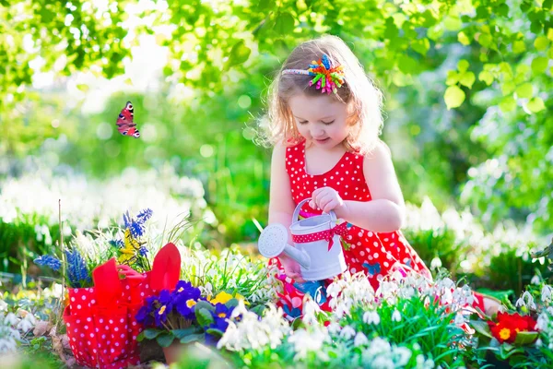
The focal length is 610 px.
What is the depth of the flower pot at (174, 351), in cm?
210.7
